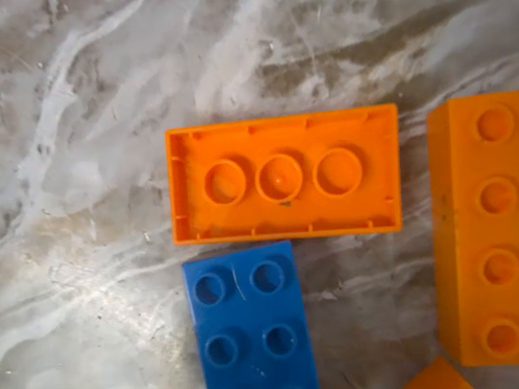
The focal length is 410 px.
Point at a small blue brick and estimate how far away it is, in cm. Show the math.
Pixel: (242, 287)
Edges: (206, 381), (312, 360)
Size in the image = √((312 − 206)² + (381 − 360)²) = 108 px
Real size ≈ 3.1 cm
Distance = focal length × real size / size in the image = 410 × 3.1 / 108 = 11.8 cm
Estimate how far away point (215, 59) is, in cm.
13.0
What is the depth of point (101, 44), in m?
0.136
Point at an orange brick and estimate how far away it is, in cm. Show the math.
Pixel: (513, 164)
Edges: (510, 92), (518, 363)
Size in the image = √((518 − 510)² + (363 − 92)²) = 271 px
Real size ≈ 6.3 cm
Distance = focal length × real size / size in the image = 410 × 6.3 / 271 = 9.5 cm
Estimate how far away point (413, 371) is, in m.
0.128
